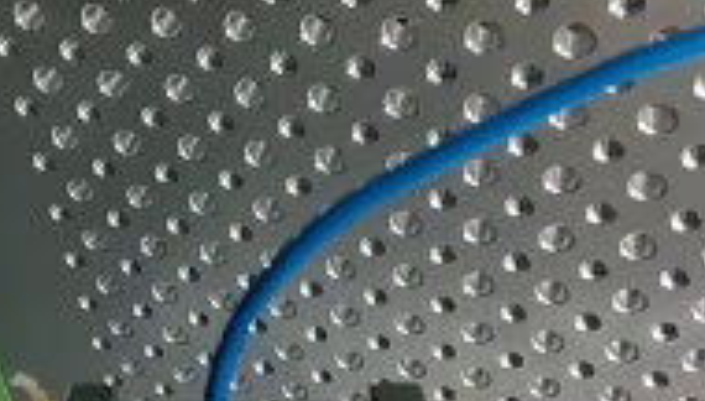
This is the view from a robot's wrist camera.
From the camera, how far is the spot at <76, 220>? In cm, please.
34.3 centimeters
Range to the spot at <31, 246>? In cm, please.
35.6 centimeters
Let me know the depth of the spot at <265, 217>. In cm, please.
32.5 centimeters
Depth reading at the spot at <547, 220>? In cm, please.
30.1 centimeters
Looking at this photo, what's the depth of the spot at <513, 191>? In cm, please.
29.8 centimeters
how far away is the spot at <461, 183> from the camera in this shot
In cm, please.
30.0 centimeters
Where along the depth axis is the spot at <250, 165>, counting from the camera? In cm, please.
31.2 centimeters
